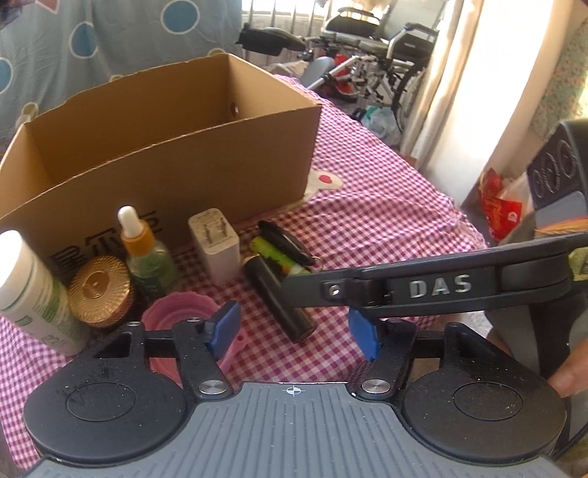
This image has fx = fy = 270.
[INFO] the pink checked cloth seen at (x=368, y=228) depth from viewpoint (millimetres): 276
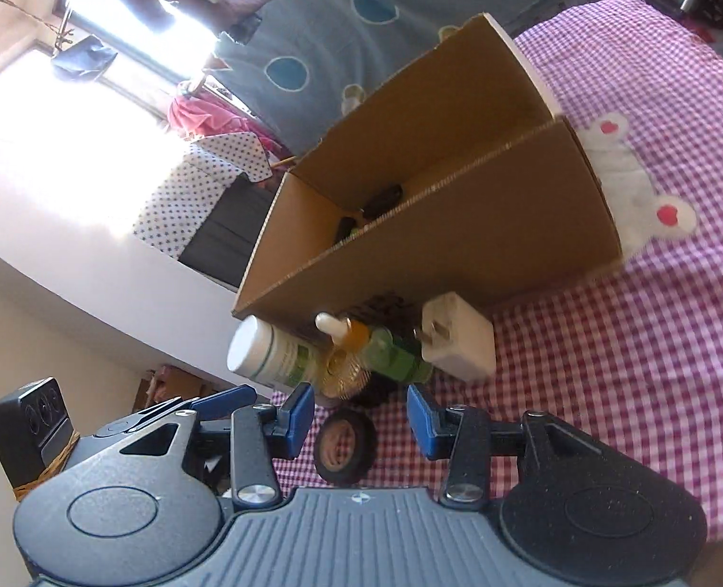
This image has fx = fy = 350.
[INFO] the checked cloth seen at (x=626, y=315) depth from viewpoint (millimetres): 158
